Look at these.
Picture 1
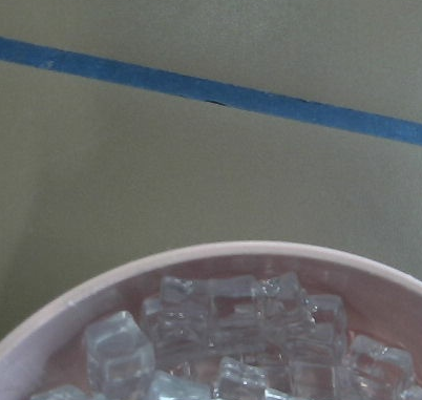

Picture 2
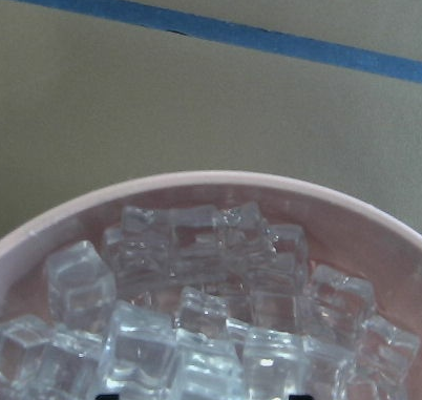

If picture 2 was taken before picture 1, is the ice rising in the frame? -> no
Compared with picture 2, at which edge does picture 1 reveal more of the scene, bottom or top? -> top
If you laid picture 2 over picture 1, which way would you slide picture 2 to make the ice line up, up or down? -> down
